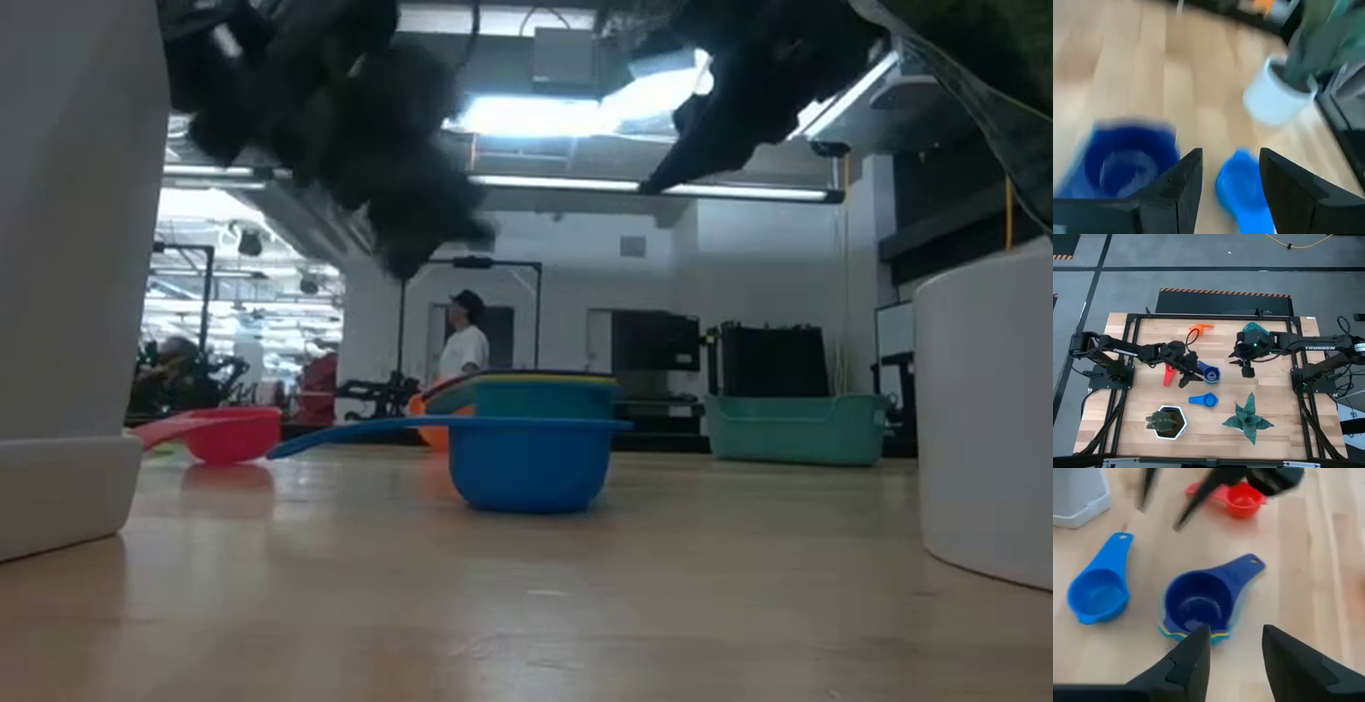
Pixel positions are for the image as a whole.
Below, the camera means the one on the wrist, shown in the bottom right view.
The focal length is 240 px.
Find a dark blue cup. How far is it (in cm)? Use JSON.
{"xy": [1196, 604], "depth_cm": 30.1}
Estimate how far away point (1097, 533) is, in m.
0.358
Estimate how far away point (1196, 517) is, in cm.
38.6
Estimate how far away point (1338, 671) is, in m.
0.062
